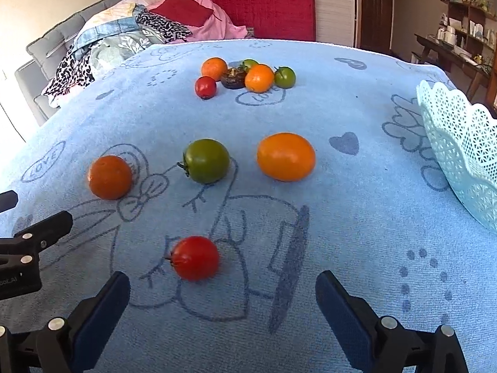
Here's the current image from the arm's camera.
The breadth of the red tomato is about 1.1 inches.
From the lens, the red tomato is about 5.1 inches away.
